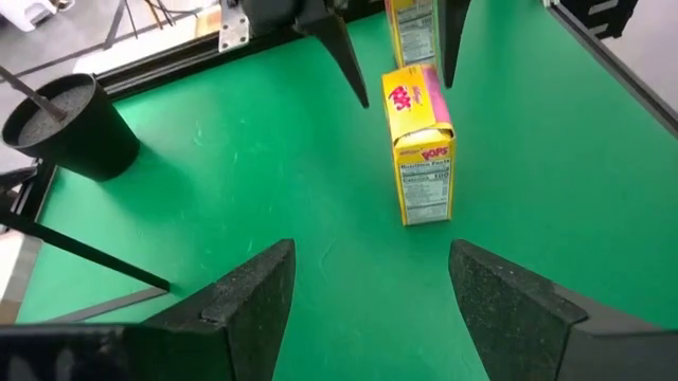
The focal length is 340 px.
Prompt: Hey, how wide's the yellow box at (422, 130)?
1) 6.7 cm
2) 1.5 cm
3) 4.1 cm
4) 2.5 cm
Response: 3)

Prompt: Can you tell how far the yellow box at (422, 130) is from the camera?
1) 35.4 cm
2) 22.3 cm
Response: 2)

